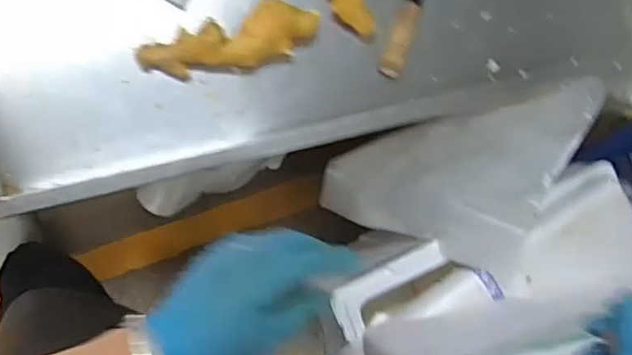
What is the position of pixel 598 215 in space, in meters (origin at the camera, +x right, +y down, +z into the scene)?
(0.378, 0.051, 0.813)

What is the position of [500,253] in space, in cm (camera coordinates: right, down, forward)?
(23.4, 9.6, 76.7)

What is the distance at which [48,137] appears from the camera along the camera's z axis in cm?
59.1

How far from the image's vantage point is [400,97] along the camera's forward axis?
67.2 centimetres

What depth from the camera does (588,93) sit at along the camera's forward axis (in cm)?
78.6

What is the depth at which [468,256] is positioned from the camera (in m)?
0.780

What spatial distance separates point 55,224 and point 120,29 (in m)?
0.767

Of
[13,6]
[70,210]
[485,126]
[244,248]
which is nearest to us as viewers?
[244,248]

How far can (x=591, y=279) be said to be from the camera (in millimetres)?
812

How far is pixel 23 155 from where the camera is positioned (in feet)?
1.910

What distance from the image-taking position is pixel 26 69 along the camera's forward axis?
59.0 centimetres

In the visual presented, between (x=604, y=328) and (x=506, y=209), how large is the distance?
310mm

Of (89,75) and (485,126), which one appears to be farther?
(485,126)

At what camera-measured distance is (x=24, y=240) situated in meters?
1.223

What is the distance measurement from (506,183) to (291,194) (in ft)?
2.235

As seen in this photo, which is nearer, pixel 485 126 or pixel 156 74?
pixel 156 74

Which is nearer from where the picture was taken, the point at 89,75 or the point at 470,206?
the point at 89,75

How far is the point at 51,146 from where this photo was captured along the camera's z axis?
59.1 centimetres

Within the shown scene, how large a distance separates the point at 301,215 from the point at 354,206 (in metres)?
0.527

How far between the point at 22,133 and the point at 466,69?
0.468 meters

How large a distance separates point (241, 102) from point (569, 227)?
47.9 centimetres

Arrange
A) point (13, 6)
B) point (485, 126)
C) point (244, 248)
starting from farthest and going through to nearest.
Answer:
point (485, 126) → point (13, 6) → point (244, 248)

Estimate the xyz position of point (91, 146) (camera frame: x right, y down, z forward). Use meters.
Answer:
(-0.222, -0.031, 0.600)
